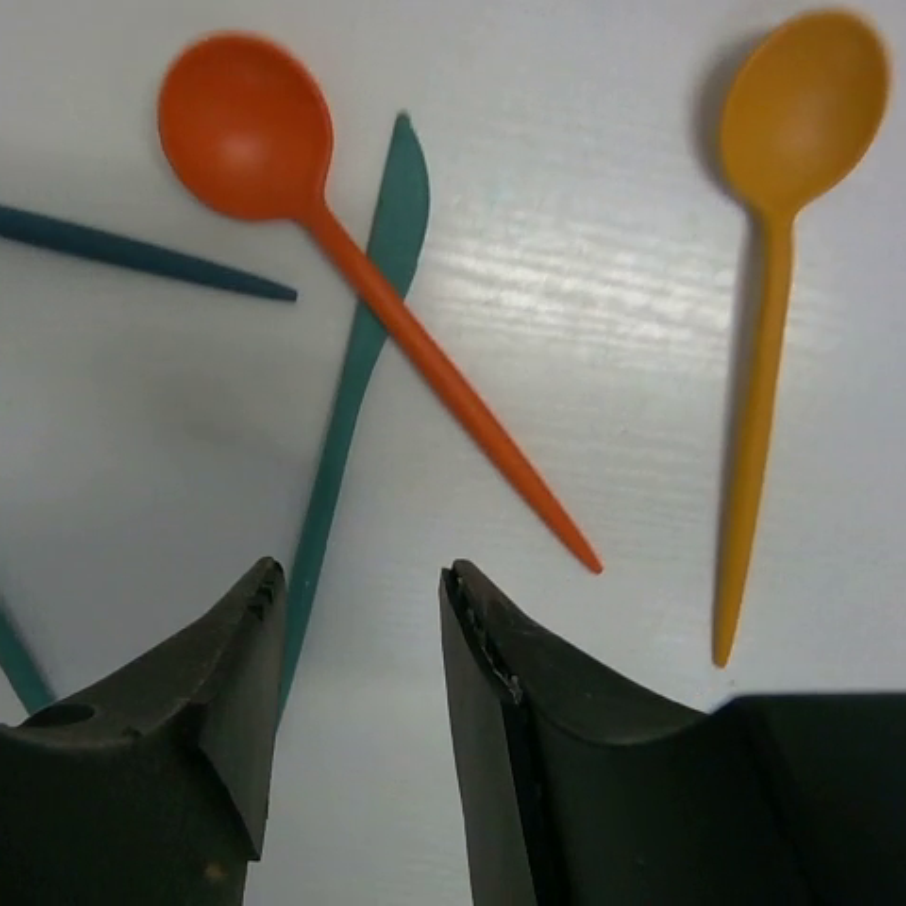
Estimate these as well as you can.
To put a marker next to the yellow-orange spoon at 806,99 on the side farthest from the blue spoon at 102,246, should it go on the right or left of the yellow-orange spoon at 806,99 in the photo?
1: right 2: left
1
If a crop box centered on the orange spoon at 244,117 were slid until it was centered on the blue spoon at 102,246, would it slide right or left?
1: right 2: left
2
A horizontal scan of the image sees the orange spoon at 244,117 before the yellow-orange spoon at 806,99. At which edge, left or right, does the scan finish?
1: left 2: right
2
